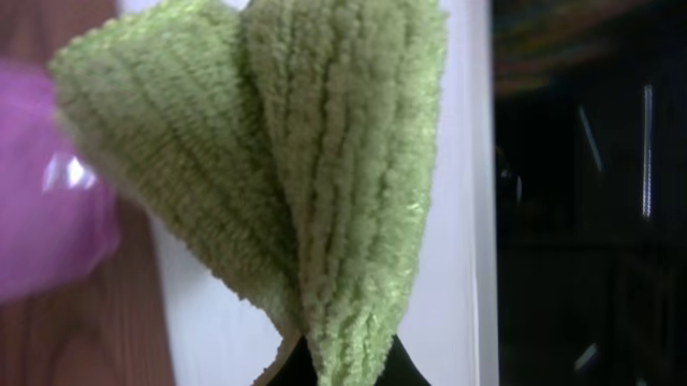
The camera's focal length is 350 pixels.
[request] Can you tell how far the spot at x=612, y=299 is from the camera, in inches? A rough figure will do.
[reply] Close to 28 inches.
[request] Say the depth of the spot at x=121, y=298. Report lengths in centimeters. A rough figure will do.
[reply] Maybe 37 centimeters.
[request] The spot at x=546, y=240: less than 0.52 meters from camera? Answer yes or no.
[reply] no
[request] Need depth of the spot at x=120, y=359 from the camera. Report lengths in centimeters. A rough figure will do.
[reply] About 37 centimeters from the camera.
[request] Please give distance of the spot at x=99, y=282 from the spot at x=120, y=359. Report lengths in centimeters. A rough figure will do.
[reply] That's roughly 9 centimeters.
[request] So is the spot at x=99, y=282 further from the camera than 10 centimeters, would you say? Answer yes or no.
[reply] yes
